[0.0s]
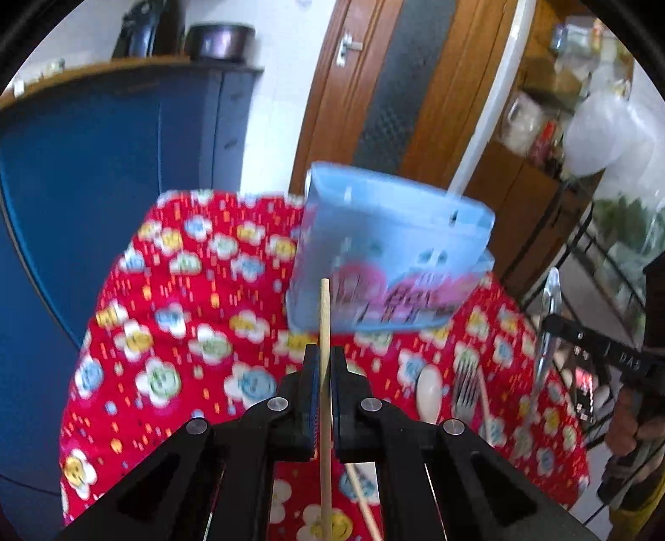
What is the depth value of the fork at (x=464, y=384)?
22.9 cm.
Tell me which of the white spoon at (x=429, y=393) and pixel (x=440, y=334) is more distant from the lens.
Pixel (x=440, y=334).
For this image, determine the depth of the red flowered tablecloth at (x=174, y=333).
20.1 cm.
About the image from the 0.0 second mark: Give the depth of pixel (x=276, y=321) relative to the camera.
24.8 cm.
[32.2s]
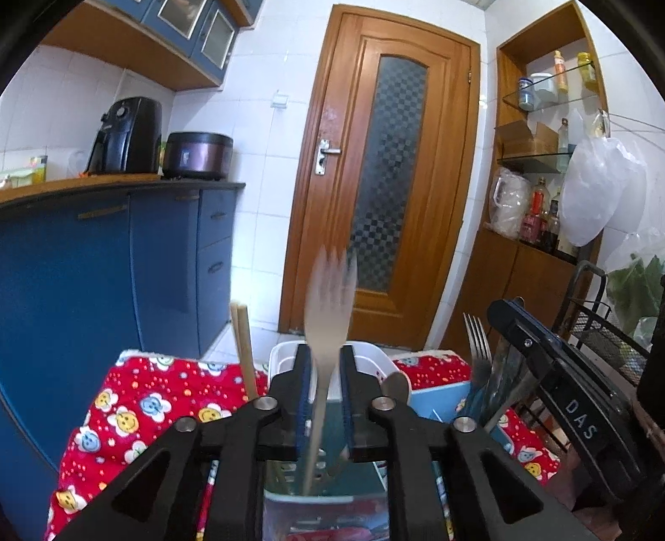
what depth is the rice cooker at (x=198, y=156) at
89.2 cm.
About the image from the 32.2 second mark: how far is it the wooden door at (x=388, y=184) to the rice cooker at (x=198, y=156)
88.0 cm.
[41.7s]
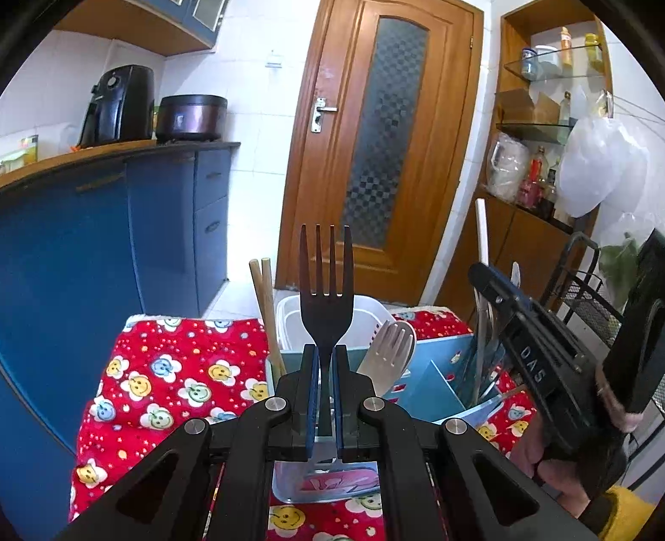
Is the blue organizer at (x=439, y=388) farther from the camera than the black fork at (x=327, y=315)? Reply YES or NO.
YES.
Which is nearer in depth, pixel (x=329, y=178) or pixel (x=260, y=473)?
Pixel (x=260, y=473).
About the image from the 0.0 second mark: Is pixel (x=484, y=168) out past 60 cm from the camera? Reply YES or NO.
YES.
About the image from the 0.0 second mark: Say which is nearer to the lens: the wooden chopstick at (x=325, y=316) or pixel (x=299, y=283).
The wooden chopstick at (x=325, y=316).
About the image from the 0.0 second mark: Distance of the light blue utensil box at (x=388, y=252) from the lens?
18.6 cm.
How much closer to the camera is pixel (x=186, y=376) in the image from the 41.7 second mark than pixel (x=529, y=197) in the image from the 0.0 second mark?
49.8 cm.
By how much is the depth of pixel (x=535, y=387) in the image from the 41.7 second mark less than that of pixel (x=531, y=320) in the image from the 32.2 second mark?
3.3 cm.
